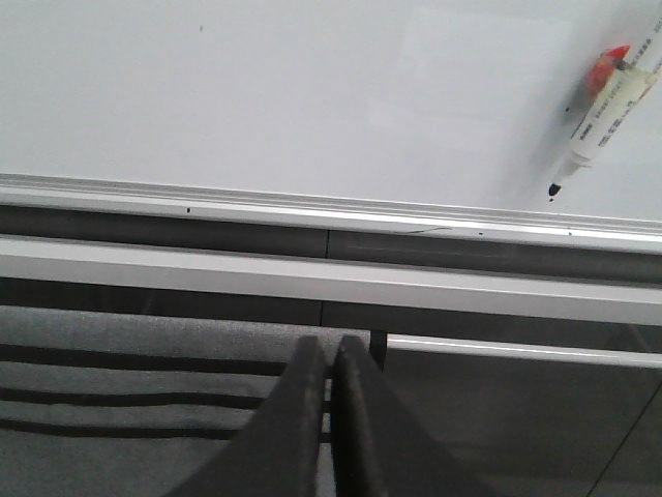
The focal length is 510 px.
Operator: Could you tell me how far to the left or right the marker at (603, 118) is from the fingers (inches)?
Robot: It comes to 4.9 inches right.
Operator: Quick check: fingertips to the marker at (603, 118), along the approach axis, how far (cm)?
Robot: That'd be 13.5 centimeters.
